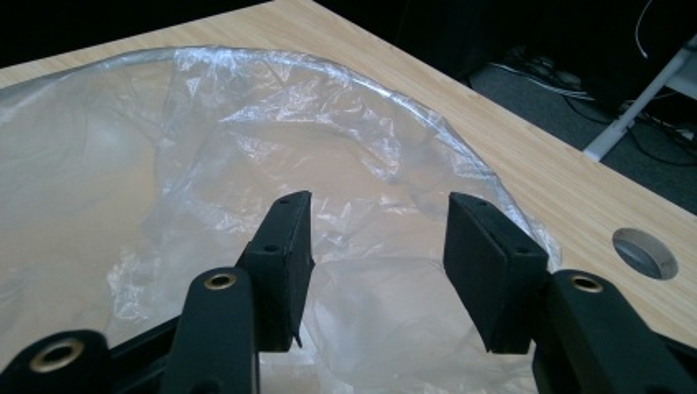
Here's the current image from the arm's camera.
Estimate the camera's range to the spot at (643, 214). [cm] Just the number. 32.3
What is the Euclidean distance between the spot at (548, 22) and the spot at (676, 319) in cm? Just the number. 189.4
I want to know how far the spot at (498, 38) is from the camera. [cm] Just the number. 160.1
